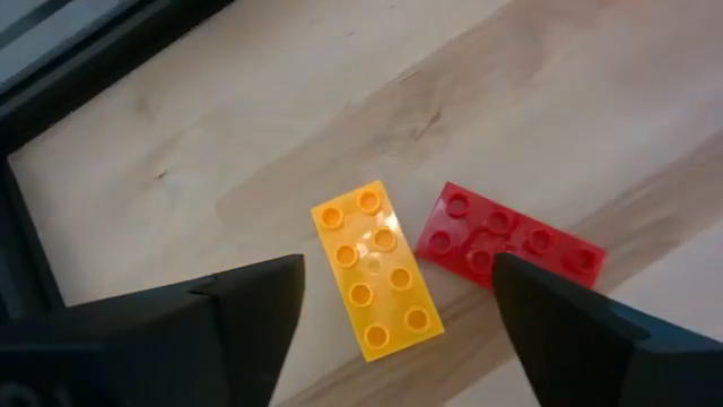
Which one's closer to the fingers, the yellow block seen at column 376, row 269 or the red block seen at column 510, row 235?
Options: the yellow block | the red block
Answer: the yellow block
